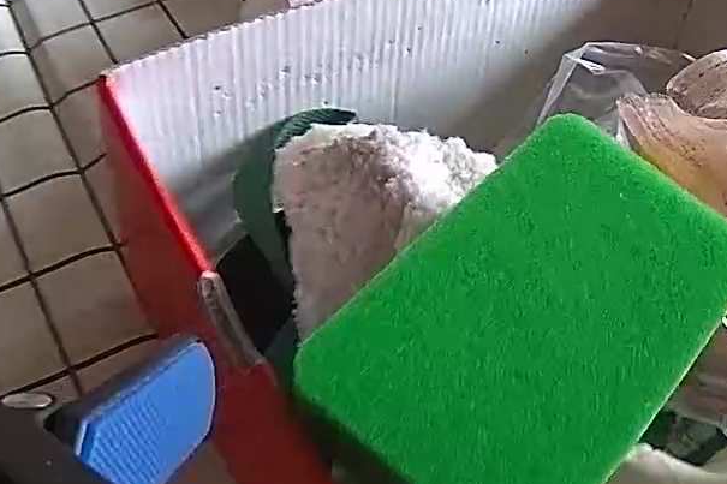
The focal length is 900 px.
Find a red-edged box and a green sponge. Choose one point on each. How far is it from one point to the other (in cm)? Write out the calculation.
Red-edged box: pixel (454, 52), depth ≈ 34.0 cm
Green sponge: pixel (501, 366), depth ≈ 18.6 cm
Offset across the image ≈ 8.1 cm
Depth offset = 34.0 − 18.6 = 15.4 cm
Total distance = √(offset across the image² + depth offset²) = √(8.1² + 15.4²) = 17.4 cm
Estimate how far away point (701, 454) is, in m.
0.223
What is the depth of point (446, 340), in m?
0.188
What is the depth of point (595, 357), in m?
0.191
